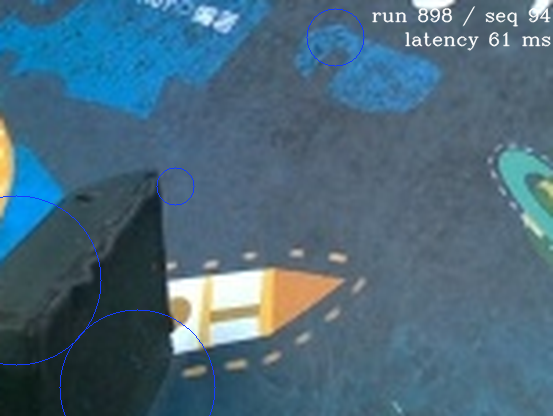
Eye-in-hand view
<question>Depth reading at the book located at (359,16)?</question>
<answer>~4.5 inches</answer>
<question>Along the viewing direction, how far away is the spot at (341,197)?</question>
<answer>~3.9 inches</answer>
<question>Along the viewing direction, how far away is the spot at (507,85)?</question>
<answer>~4.0 inches</answer>
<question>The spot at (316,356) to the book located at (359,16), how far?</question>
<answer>~1.9 inches</answer>
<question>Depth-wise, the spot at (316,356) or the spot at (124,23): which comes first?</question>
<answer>the spot at (316,356)</answer>
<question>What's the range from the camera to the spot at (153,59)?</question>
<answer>~4.5 inches</answer>
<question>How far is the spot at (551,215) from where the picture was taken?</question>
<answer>~3.7 inches</answer>
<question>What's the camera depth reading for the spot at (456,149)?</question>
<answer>~3.9 inches</answer>
